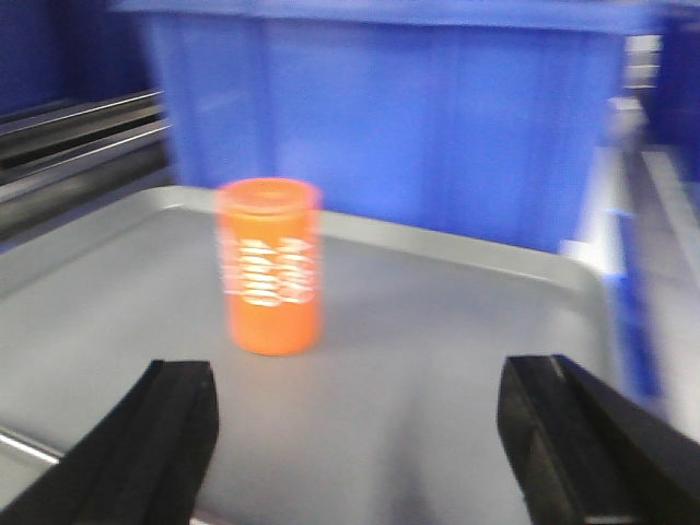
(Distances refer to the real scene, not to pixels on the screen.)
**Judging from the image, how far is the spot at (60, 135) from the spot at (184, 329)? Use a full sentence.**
The actual distance between the spot at (60, 135) and the spot at (184, 329) is close to 37.6 cm.

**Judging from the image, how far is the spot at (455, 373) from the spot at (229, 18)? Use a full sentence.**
The actual distance between the spot at (455, 373) and the spot at (229, 18) is close to 28.3 cm.

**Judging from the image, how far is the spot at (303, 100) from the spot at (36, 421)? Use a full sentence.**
The actual distance between the spot at (303, 100) and the spot at (36, 421) is close to 25.5 cm.

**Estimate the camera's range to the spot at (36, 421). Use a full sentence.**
The distance from the camera to the spot at (36, 421) is 24.4 cm.

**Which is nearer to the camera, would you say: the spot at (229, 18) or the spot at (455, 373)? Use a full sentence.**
Between the spot at (455, 373) and the spot at (229, 18), the nearer to the camera turns out to be the spot at (455, 373).

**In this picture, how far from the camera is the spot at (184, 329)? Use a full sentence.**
Relative to the camera, the spot at (184, 329) sits at a depth of 30.7 cm.

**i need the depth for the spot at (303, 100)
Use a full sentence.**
Looking through the camera, the spot at (303, 100) is about 38.5 cm away.

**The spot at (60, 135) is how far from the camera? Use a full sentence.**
The z-distance from the camera to the spot at (60, 135) is 57.2 cm.

